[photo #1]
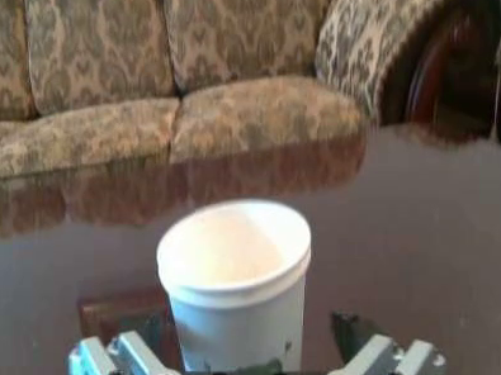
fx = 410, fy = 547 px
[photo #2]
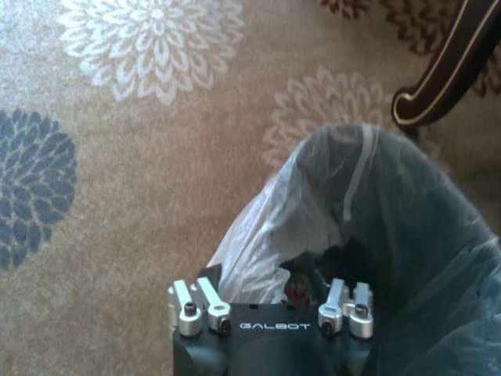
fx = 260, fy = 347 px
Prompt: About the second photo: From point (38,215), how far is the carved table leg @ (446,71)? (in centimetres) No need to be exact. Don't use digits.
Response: eighty-four centimetres

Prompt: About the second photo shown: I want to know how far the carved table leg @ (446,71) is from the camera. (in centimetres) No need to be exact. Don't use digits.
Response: fifty-four centimetres

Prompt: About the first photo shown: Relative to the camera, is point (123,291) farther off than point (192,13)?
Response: nope

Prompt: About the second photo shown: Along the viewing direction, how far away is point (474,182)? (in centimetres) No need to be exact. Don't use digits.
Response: sixty centimetres

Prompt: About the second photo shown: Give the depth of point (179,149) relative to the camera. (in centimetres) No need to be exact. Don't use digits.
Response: fifty-four centimetres

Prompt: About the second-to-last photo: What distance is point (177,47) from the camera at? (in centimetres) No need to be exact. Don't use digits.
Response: one hundred forty-eight centimetres

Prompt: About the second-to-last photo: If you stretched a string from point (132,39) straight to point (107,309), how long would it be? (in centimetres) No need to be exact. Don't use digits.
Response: one hundred twenty-five centimetres

